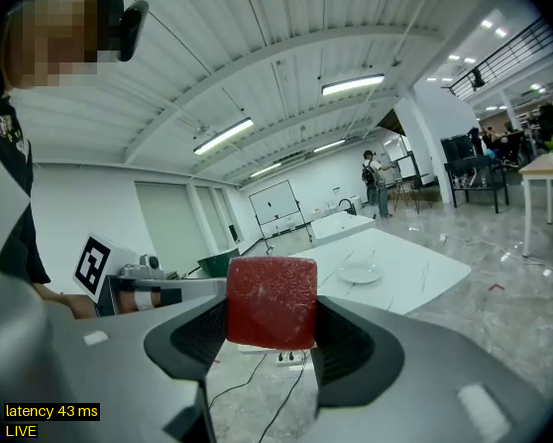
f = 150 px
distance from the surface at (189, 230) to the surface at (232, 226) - 1.8 meters
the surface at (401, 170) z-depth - 2.6 meters
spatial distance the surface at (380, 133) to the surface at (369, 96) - 2.9 meters
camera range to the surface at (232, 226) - 5.2 meters
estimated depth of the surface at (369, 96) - 2.4 meters
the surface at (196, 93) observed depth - 1.4 meters
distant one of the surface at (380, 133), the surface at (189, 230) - The surface at (380, 133)
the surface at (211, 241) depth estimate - 3.9 meters
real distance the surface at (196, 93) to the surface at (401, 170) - 3.9 meters
